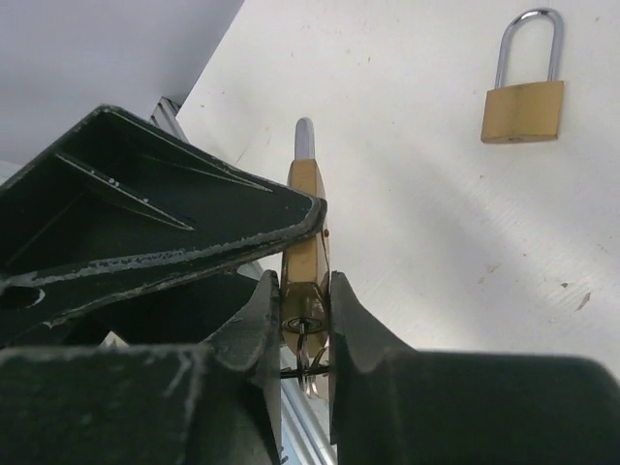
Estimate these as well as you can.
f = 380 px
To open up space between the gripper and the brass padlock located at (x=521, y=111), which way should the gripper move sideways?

Left

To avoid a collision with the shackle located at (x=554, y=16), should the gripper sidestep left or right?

Left

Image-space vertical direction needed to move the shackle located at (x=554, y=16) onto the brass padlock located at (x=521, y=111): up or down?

Down

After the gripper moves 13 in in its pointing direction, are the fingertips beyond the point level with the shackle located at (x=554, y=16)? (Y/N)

Y

